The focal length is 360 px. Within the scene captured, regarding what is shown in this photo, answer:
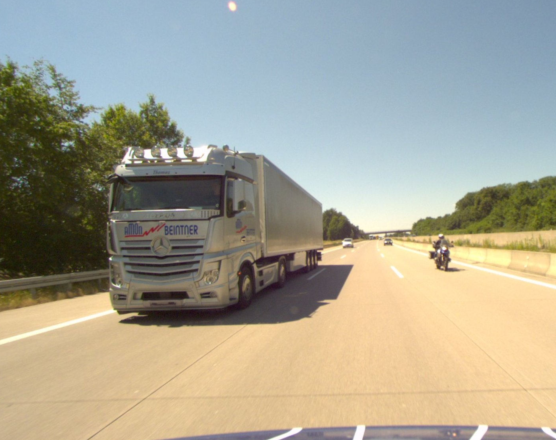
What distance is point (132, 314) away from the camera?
8195 mm

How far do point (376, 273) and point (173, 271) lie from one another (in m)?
10.6

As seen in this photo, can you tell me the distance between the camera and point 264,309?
30.0ft

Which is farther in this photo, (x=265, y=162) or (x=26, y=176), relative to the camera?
(x=26, y=176)

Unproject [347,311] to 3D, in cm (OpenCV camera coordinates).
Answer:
(165, 213, 815)

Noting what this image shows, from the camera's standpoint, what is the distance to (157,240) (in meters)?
8.05

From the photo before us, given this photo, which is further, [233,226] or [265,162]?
[265,162]

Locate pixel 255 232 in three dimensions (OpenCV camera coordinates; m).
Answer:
(-0.46, 0.34, 9.68)

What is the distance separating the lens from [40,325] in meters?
9.26

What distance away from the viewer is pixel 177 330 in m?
7.56

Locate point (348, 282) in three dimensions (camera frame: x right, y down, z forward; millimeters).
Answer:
(2816, 2430, 13733)

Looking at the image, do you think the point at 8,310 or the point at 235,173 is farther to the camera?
the point at 8,310

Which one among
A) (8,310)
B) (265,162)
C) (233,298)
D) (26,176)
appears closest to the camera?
(233,298)

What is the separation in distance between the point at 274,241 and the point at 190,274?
12.5 ft

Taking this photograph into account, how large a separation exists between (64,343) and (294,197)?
356 inches

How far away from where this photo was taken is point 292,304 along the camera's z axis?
9719 millimetres

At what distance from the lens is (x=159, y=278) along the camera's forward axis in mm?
7982

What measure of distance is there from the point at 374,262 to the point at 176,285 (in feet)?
62.4

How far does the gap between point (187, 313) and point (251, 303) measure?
1663mm

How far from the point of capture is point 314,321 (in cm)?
731

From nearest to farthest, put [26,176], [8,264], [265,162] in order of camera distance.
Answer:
[265,162], [8,264], [26,176]

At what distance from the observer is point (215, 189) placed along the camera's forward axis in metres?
9.65

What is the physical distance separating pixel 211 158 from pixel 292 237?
20.3 feet
